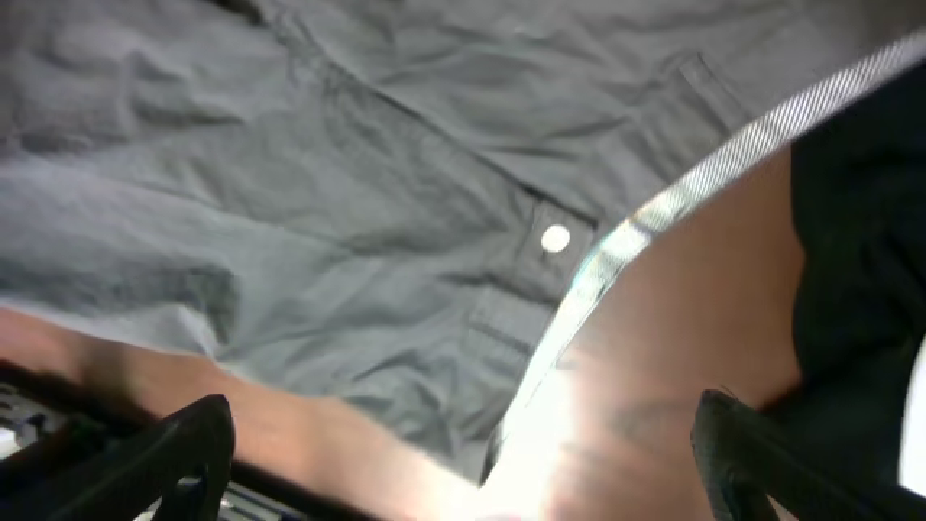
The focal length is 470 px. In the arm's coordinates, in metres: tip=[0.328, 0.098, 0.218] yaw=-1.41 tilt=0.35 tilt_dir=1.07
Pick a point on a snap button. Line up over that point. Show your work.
Snap button: pixel (556, 238)
Where the gripper would land: (556, 239)
Offset right in the picture ≈ -0.001 m
Offset up in the picture ≈ 0.002 m
Picture right, in the arm's axes = (cos(yaw), sin(yaw)) = (cos(-1.41), sin(-1.41)) = (0.160, -0.987)
Picture up, in the arm's axes = (-sin(yaw), cos(yaw)) = (0.987, 0.160)
Move = offset right × picture right + offset up × picture up = -0.001 × (0.160, -0.987) + 0.002 × (0.987, 0.160) = (0.002, 0.001) m
Goal = tip + move = (0.328, 0.098) + (0.002, 0.001) = (0.330, 0.099) m
Length of the move = √(0.002² + 0.001²) = 0.002 m
Lined up already (within 0.02 m)? 0.002 < 0.02, so yes
